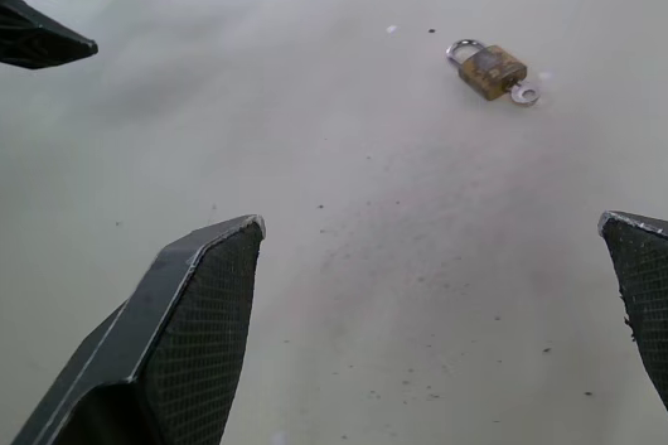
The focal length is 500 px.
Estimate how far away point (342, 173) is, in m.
0.227
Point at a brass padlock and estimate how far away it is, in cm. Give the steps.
Pixel: (492, 69)
Endpoints: (479, 93), (507, 53)
Span in the image = √((507 − 479)² + (93 − 53)²) = 49 px
Physical span ≈ 2.4 cm
Depth = focal length × physical span ÷ span in the image = 500 × 2.4 ÷ 49 = 24.5 cm
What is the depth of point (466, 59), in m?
0.243
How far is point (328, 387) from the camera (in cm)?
16.6
